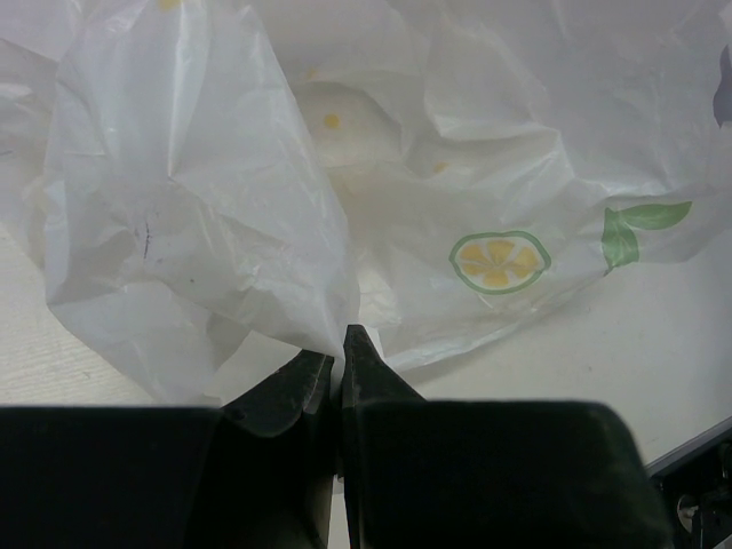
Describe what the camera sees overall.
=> A crumpled, whitish translucent bag lies across a pale surface, with printed fruit and leaf designs on it. The dark jaws of a gripper reach in from the bottom and appear to pinch part of the bag. Some dark hardware is visible in the lower right corner.
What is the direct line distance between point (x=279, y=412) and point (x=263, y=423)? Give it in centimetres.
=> approx. 0.8 centimeters
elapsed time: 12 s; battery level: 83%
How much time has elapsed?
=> 12 s
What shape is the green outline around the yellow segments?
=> It is roughly oval, with slightly pointed ends.
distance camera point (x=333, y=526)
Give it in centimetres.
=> approx. 28.1 centimeters
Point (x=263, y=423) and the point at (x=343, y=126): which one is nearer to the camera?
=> point (x=263, y=423)
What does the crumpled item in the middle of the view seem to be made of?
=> Thin, translucent plastic
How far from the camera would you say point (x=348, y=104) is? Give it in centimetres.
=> approx. 35.2 centimeters
